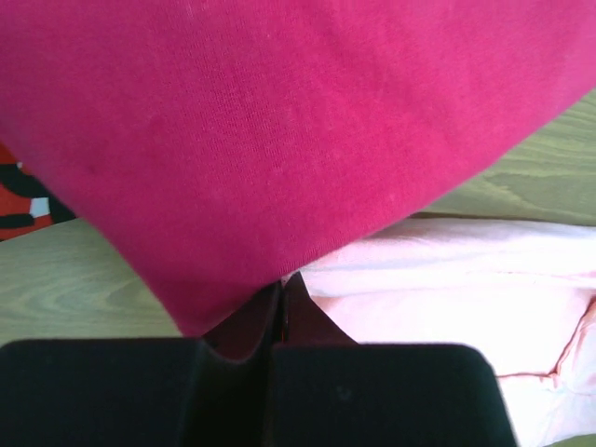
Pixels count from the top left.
Query: In terms of distance from the camera, does the pink cloth near <448, 279> exceed the overhanging magenta t-shirt near <279, 120>? Format: JSON
Result: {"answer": true}
Query: Guess how far the spot at <1, 115> is from the lens. Answer in centimeters. Format: JSON
Result: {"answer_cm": 8.6}
Query: Guess how far the spot at <329, 105> is from the lens. Answer in centimeters. Format: JSON
Result: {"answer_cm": 10.9}
